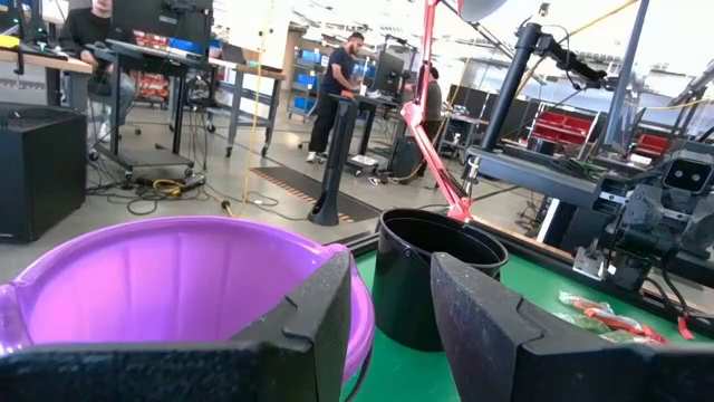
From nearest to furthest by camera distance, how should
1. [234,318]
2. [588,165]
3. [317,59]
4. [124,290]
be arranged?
[124,290]
[234,318]
[588,165]
[317,59]

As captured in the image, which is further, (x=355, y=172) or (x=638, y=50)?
(x=355, y=172)

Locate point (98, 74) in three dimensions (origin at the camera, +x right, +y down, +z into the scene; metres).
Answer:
(-2.102, -1.050, 2.875)

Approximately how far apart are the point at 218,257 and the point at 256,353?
0.790 feet

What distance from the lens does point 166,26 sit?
2791mm

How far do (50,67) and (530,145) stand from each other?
102.42 inches

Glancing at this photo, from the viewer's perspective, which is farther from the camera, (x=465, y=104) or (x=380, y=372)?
(x=465, y=104)

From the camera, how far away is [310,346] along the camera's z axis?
0.057 meters

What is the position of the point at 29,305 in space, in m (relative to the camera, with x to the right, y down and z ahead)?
(-0.136, 0.041, 0.147)

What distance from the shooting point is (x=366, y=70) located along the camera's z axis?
15.527ft

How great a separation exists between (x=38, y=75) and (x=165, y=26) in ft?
3.033

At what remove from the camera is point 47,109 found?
1.975 meters

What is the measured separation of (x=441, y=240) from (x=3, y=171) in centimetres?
204.2

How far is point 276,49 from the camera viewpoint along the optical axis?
4.224m

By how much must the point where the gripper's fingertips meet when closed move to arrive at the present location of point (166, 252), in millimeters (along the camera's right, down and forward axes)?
(-138, 13, 129)

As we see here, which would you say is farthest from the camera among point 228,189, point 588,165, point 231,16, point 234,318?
point 231,16

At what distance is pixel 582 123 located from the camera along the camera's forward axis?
5.841m

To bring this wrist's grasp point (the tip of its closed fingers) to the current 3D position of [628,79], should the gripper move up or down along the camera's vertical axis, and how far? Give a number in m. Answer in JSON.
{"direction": "up", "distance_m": 0.342}

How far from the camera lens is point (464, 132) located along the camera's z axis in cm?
601.5

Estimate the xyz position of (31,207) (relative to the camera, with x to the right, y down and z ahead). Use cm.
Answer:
(-157.2, 1.1, 171.2)

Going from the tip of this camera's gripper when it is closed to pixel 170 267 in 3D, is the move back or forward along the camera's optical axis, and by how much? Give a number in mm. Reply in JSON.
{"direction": "forward", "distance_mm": 132}

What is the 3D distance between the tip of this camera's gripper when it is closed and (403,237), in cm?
35.9

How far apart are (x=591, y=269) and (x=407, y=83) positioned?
4.342 m

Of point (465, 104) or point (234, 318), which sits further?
point (465, 104)

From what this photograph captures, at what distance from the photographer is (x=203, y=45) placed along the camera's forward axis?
10.067 ft

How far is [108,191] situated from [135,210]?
35.6 cm

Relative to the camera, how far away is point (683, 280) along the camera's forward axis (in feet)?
2.802
